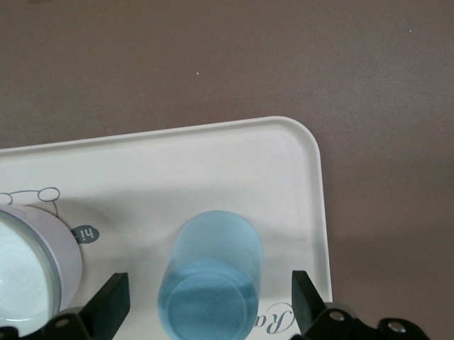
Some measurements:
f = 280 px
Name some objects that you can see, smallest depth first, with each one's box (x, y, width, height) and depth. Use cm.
blue plastic cup: [158, 210, 105, 130], 13.9 cm
white cup: [0, 205, 82, 131], 17.5 cm
white tray: [0, 117, 331, 223], 22.8 cm

